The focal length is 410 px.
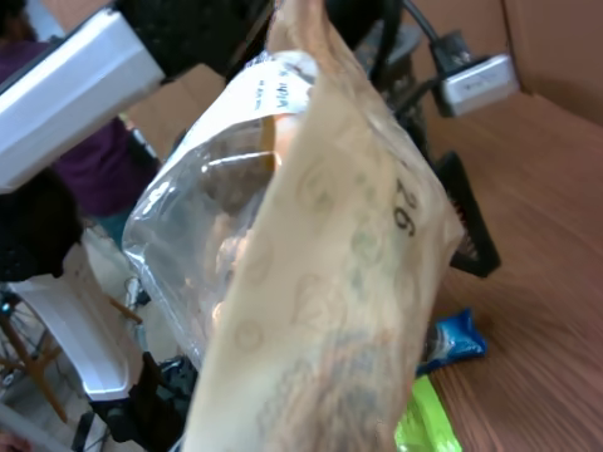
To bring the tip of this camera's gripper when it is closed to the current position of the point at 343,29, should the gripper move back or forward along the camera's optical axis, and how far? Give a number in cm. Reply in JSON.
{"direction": "forward", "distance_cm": 15.6}

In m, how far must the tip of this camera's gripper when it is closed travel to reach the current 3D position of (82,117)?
0.258

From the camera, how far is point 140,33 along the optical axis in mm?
248

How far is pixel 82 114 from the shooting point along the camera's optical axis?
0.274 meters

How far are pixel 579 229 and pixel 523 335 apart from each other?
180mm

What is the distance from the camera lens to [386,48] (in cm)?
26.9

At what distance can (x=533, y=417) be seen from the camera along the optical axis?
0.419 metres

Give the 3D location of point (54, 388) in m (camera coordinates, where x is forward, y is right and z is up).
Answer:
(1.948, -1.254, -0.828)

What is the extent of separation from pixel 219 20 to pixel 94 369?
382 mm

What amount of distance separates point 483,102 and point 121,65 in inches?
9.31

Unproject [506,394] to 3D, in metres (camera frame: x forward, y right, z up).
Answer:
(0.444, 0.212, -0.176)

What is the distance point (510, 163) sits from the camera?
720 millimetres

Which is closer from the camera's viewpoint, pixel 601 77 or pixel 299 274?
pixel 299 274

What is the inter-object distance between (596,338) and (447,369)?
0.150 m

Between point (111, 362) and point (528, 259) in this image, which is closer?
point (111, 362)

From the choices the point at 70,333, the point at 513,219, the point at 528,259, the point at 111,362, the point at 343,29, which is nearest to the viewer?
the point at 343,29

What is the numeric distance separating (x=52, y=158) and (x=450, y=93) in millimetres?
287

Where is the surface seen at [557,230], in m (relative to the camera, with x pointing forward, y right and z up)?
(0.576, 0.339, -0.006)

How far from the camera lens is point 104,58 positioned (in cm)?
25.4

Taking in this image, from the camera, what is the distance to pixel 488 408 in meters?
0.442

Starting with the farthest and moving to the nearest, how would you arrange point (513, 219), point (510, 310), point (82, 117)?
point (513, 219)
point (510, 310)
point (82, 117)

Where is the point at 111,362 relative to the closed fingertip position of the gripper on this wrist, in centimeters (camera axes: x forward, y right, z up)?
(33.1, -19.8, -11.4)

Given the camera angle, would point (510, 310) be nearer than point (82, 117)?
No

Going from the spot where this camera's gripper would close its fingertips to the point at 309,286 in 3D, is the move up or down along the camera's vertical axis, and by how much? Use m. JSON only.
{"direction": "up", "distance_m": 0.024}

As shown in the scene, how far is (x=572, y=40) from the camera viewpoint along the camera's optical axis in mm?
698

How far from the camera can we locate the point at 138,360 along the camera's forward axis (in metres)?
0.468

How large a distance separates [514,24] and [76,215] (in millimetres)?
875
